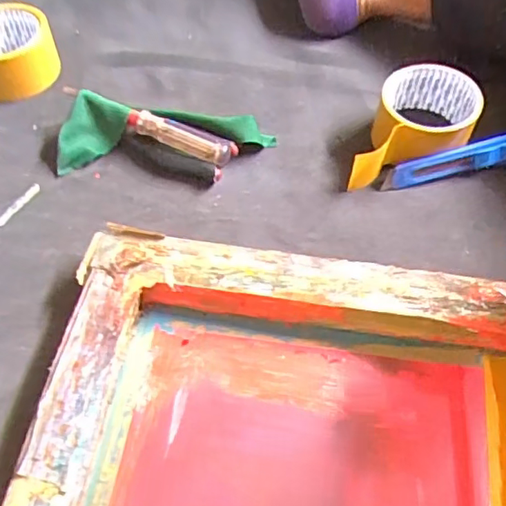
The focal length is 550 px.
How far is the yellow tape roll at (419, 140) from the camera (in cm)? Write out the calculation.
Edge pixels: (353, 158), (484, 102)
Actual span ≈ 12.5 cm
Span in the image = sqrt((484 - 353)^2 + (158 - 102)^2) = 142 px
Depth = focal length * actual span / span in the image = 550 * 12.5 / 142 = 48.4 cm
